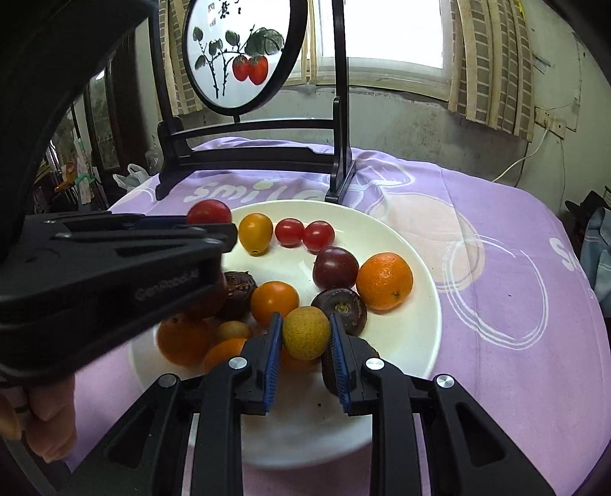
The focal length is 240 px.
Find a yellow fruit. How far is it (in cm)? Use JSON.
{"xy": [306, 329], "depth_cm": 10.7}
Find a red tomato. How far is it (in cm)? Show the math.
Position in the image: (289, 229)
Opposite edges: (285, 247), (292, 218)
Size in pixels = sqrt((292 - 285)^2 + (247 - 218)^2) = 30 px
Actual size: about 3.1 cm
Distance from the camera = focal length * actual size / size in pixels = 240 * 3.1 / 30 = 24.8 cm
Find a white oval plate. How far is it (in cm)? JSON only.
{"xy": [306, 427], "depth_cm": 12.0}
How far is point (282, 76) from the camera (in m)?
0.220
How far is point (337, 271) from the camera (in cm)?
18.4
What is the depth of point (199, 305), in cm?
14.2
